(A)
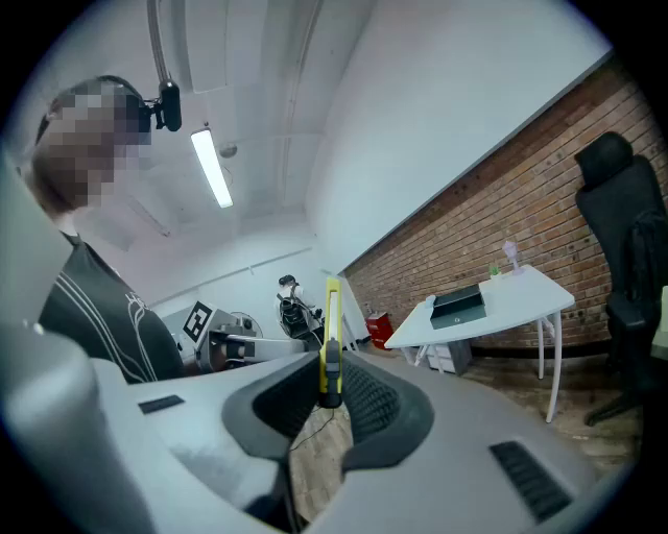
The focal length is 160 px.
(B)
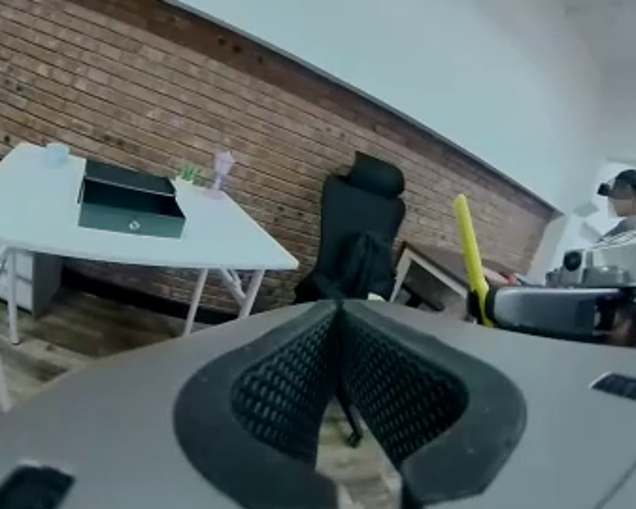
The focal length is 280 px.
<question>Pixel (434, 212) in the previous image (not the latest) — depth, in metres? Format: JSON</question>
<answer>{"answer_m": 1.1}</answer>
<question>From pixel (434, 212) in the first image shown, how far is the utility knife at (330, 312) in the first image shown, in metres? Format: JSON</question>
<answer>{"answer_m": 1.4}</answer>
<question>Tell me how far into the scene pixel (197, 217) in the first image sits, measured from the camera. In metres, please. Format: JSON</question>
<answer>{"answer_m": 2.2}</answer>
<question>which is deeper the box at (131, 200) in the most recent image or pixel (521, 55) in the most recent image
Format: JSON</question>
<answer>{"answer": "pixel (521, 55) in the most recent image"}</answer>
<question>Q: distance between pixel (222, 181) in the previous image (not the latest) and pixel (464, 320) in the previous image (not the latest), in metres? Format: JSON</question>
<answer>{"answer_m": 2.4}</answer>
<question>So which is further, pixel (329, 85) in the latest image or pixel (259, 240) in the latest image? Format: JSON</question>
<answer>{"answer": "pixel (329, 85) in the latest image"}</answer>
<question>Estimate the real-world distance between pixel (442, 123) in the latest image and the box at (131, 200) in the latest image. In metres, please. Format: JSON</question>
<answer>{"answer_m": 1.5}</answer>
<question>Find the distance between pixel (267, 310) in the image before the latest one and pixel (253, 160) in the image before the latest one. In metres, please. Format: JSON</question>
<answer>{"answer_m": 2.2}</answer>
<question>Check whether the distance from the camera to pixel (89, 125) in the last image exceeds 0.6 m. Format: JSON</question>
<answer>{"answer": true}</answer>
